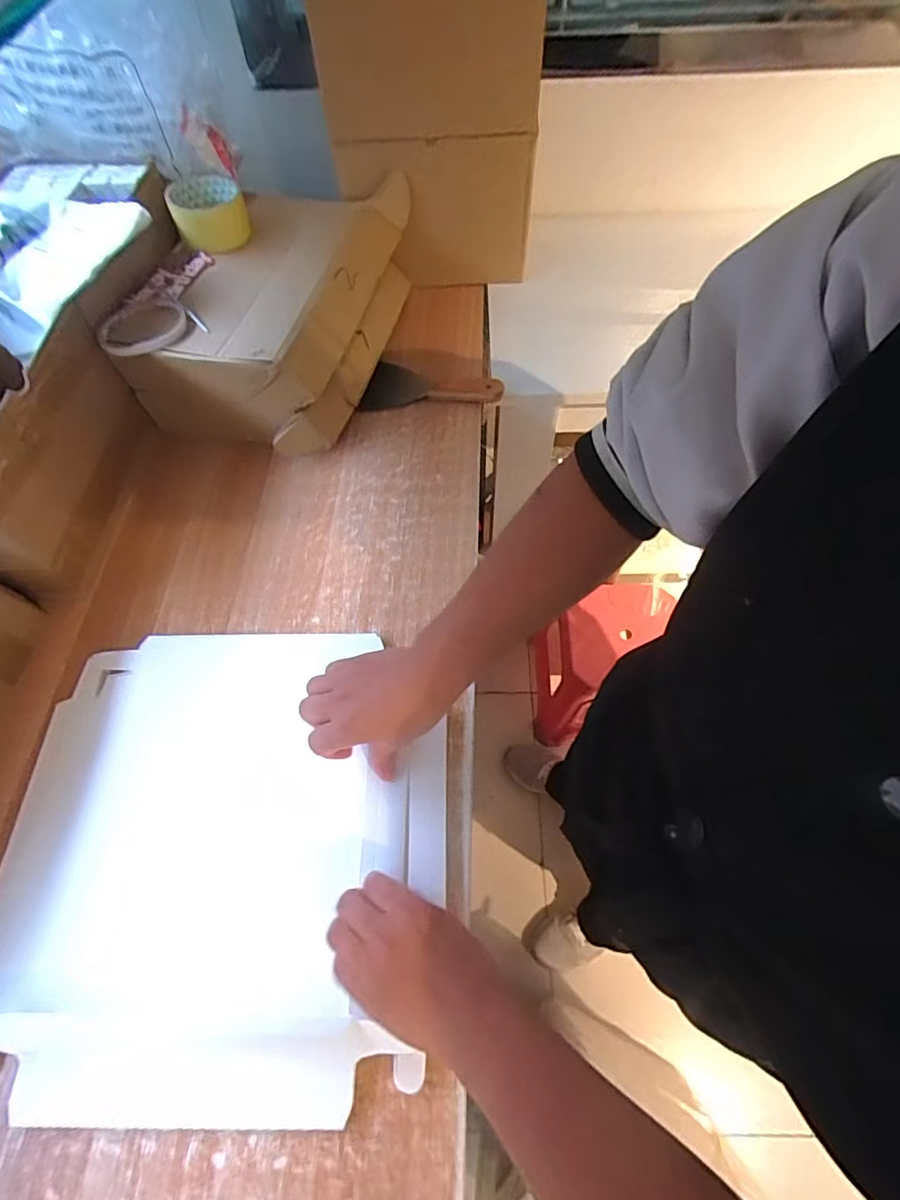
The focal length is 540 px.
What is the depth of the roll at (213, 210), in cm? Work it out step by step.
Opposite edges: (170, 214), (249, 214)
Actual size ≈ 9.7 cm
Size in pixels = 249 - 170 = 79 px
Distance = focal length × actual size / size in pixels = 540 × 9.7 / 79 = 66.3 cm
